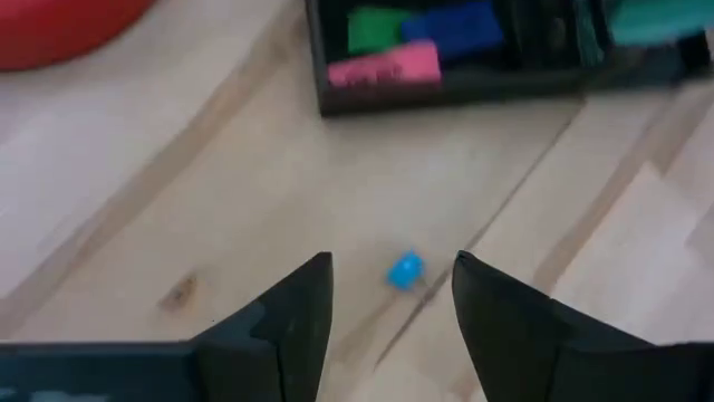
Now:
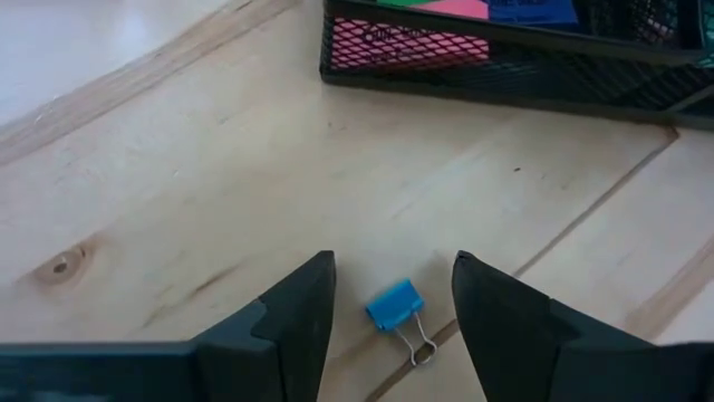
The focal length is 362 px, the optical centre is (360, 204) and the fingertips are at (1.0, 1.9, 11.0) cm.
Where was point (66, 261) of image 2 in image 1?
[181, 290]
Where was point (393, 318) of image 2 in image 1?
[405, 278]
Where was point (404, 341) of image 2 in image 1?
[415, 291]
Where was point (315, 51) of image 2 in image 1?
[310, 95]
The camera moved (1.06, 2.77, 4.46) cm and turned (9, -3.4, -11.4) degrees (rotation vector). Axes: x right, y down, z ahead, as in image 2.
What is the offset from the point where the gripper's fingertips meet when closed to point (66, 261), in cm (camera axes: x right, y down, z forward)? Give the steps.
In image 1: (181, 290)
Lens distortion: small
With the camera's turn undone = (181, 290) rotated by (-9, 3.4, 11.4) degrees = (181, 313)
Disparity in x = 181 - 66 = 115 px
Pixels from centre = 181 - 360 = -179 px
Depth = (focal length * move right - pixels from centre * move ahead) / disparity = (362 * 1.06 - (-179) * 4.46) / 115 = (383.72 - (-798.34)) / 115 = 1182.06 / 115 = 10.3 cm
Right of the camera = (x - centre x) * depth / focal length = (66 - 360) * 10.3 / 362 = -8.4 cm
Down from the camera = (y - centre y) * depth / focal length = (261 - 204) * 10.3 / 362 = 1.6 cm
Offset = (right, down, depth) - fingertips = (-8.4, 1.6, 10.3) - (1.0, 1.9, 11.0) = (-9.4, -0.3, -0.7) cm
If I closed now, would that point be between the fingertips? no
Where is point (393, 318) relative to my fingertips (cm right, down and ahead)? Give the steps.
In image 1: (405, 278)
Lens distortion: small
With the camera's turn undone = (405, 278) rotated by (-9, 3.4, 11.4) degrees = (407, 351)
Disparity in y = 351 - 318 = 33 px
Pixels from centre = 351 - 204 = 147 px
Depth = (focal length * move down - pixels from centre * move ahead) / disparity = (362 * 2.77 - 147 * 4.46) / 33 = (1002.74 - 655.62) / 33 = 347.12 / 33 = 10.5 cm
Right of the camera = (x - centre x) * depth / focal length = (393 - 360) * 10.5 / 362 = 1.0 cm
Down from the camera = (y - centre y) * depth / focal length = (318 - 204) * 10.5 / 362 = 3.3 cm
Offset = (right, down, depth) - fingertips = (1.0, 3.3, 10.5) - (1.0, 1.9, 11.0) = (0.0, 1.4, -0.5) cm
If I closed now, would that point be between the fingertips? maybe
